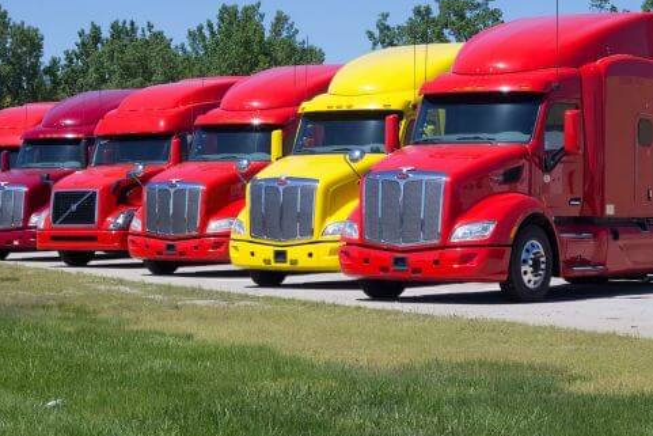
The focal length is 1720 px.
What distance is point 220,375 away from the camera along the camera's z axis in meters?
11.3

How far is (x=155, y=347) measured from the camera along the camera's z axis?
1332cm

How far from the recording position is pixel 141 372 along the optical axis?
37.8 ft

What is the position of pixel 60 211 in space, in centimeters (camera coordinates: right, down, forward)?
(-492, -13, 3205)

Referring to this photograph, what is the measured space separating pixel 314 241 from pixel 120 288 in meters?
2.96

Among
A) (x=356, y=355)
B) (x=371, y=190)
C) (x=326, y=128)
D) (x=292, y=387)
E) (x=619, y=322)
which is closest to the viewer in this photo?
(x=292, y=387)

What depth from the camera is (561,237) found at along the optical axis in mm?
21339

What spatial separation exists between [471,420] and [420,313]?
891 cm

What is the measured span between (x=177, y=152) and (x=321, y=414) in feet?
73.1

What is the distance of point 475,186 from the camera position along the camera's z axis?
67.6 feet

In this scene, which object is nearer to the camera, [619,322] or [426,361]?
[426,361]

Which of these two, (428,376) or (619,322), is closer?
(428,376)

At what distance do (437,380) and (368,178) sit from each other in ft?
34.5

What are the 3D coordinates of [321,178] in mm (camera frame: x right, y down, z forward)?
(-75, -547, 23945)

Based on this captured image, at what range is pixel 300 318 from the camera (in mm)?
16608

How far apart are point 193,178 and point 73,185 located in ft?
16.3

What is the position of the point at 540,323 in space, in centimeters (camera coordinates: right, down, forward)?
(211, 104, 1693)

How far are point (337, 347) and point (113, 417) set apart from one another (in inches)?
172

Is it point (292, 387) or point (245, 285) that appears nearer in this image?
point (292, 387)

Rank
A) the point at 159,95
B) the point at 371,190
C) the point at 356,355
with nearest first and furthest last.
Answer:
the point at 356,355 → the point at 371,190 → the point at 159,95

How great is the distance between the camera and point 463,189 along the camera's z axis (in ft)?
67.3

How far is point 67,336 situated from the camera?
14.4 m

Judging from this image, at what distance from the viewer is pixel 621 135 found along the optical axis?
21920 millimetres
